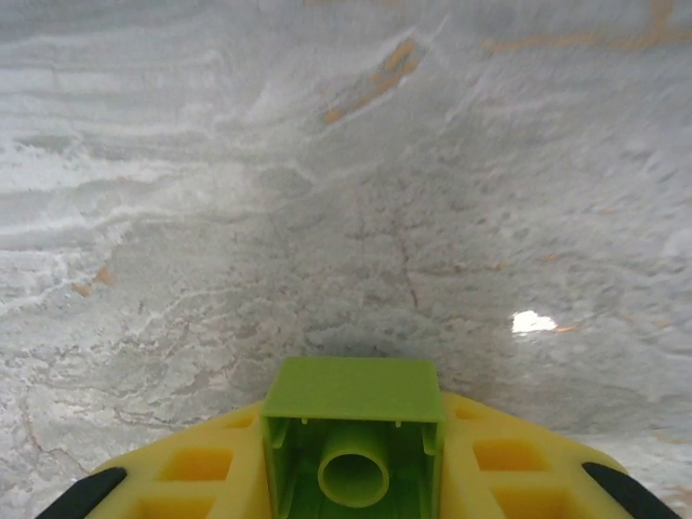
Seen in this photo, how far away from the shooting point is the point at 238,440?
7.2cm

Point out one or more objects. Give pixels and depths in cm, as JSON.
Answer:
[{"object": "green brick", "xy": [353, 402], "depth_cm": 7.5}]

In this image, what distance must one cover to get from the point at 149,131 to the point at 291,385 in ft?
0.205

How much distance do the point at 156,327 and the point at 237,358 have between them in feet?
0.071

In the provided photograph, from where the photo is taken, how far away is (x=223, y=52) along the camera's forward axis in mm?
86

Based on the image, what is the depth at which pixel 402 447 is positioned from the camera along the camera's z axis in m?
0.082

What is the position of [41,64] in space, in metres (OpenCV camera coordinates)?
(-0.066, -0.043, 0.091)

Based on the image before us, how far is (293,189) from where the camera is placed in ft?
0.299

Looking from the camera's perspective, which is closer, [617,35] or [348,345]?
[617,35]

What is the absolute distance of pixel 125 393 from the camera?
0.110 meters

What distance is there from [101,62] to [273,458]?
0.088m

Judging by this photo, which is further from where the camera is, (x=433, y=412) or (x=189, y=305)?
(x=189, y=305)

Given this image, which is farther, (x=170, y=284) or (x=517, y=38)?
(x=170, y=284)

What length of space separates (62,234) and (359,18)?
8.4cm

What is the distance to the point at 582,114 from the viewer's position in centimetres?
8.1

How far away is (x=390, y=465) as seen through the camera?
0.084 meters

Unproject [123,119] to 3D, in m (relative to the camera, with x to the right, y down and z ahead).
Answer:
(-0.049, -0.031, 0.092)

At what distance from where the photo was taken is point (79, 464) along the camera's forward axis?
0.118 metres
